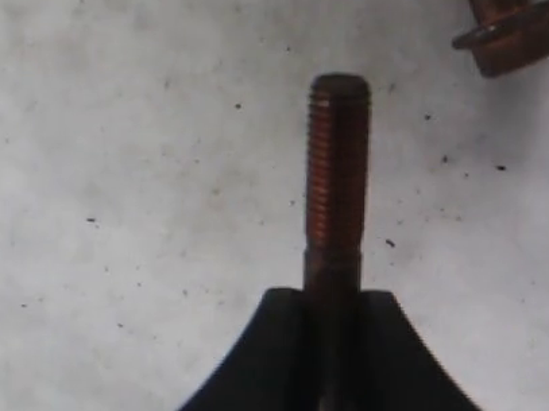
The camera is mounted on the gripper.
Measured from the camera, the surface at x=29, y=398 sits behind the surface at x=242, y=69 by 5 centimetres.
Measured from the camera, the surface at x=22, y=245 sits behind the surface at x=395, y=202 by 3 centimetres.
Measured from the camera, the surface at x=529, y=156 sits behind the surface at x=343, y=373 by 2 centimetres.
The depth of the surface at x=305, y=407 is 11 centimetres.
